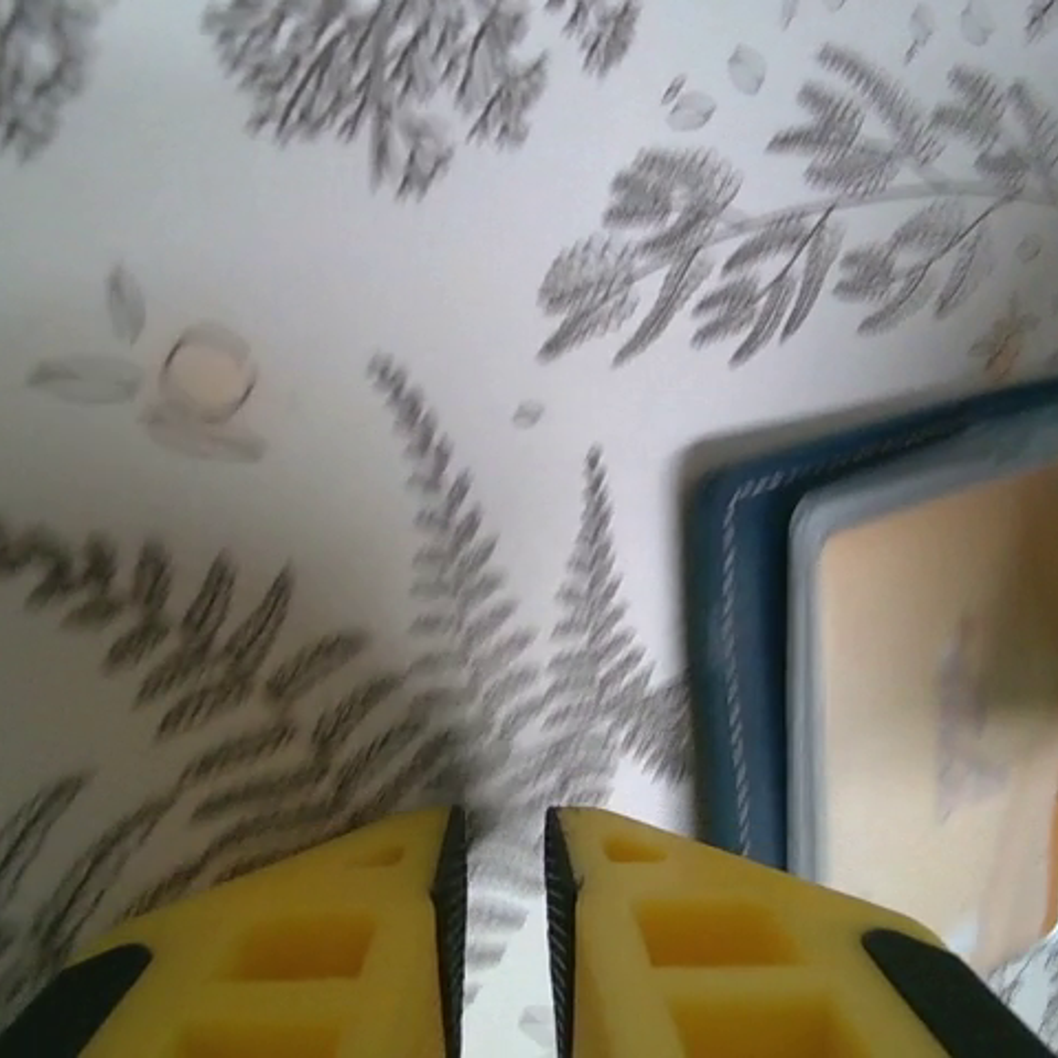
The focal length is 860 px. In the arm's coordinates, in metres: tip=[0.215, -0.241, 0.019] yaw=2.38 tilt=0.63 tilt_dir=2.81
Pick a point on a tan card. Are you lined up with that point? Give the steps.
Tan card: pixel (946, 596)
Spot straight below the gripper: (476, 820)
Offset right in the picture ≈ 0.068 m
Offset up in the picture ≈ 0.018 m
Picture right, in the arm's axes = (cos(yaw), sin(yaw)) = (cos(2.38), sin(2.38)) = (-0.724, 0.690)
Picture up, in the arm's axes = (-sin(yaw), cos(yaw)) = (-0.690, -0.724)
Move = offset right × picture right + offset up × picture up = 0.068 × (-0.724, 0.690) + 0.018 × (-0.690, -0.724) = (-0.062, 0.034) m
New position = tip + move = (0.215, -0.241) + (-0.062, 0.034) = (0.153, -0.207) m
Length of the move = √((-0.062)² + 0.034²) = 0.071 m
Lined up (within 0.02 m)? 0.071 ≥ 0.02, so no
